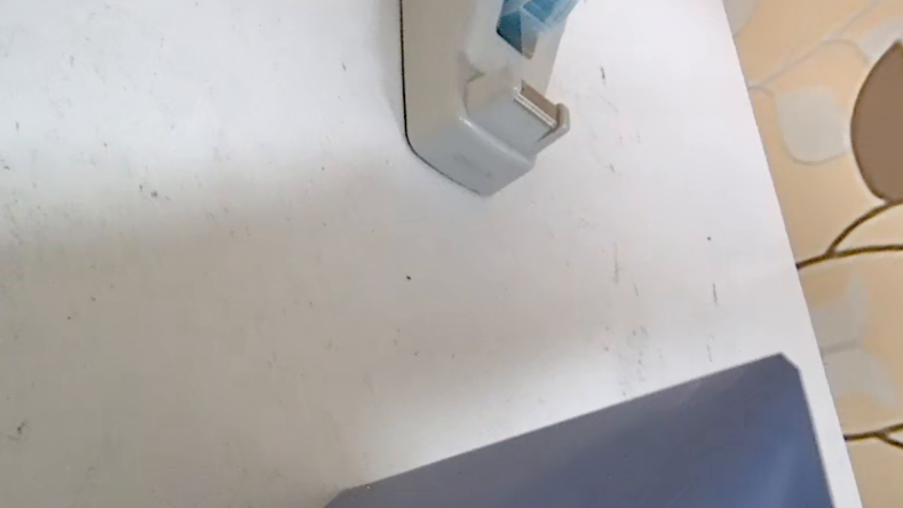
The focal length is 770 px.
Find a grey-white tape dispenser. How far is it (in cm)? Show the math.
Location: (485, 22)
Endpoints: (399, 13), (570, 13)
Apparent size = 570 - 399 = 171 px
True size: about 6.4 cm
Depth = focal length * true size / apparent size = 770 * 6.4 / 171 = 28.8 cm
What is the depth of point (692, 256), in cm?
45.0
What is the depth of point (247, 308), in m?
0.217
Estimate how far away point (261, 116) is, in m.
0.235
